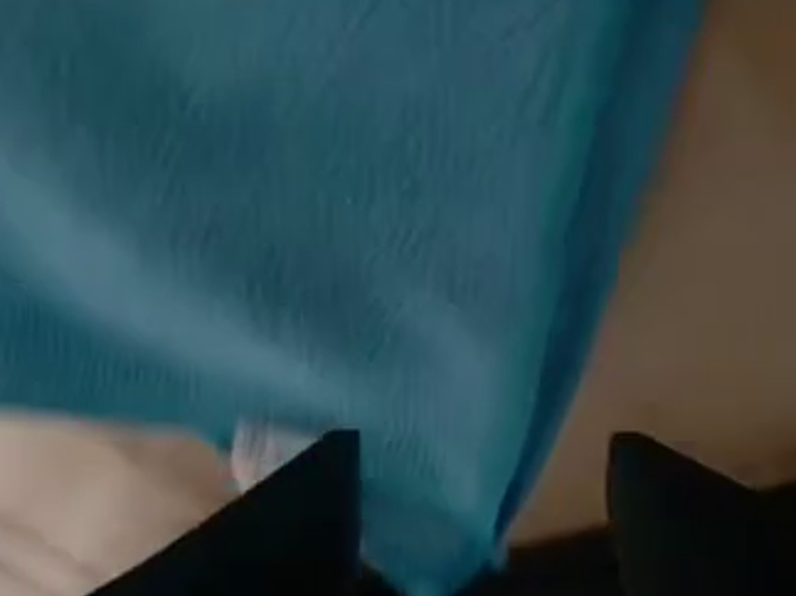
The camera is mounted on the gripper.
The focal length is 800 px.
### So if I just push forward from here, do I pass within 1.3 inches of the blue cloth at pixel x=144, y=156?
Nope.

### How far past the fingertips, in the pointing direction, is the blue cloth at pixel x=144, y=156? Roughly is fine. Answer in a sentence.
Along where the gripper points, the separation between its tips and the blue cloth at pixel x=144, y=156 is 3 centimetres.

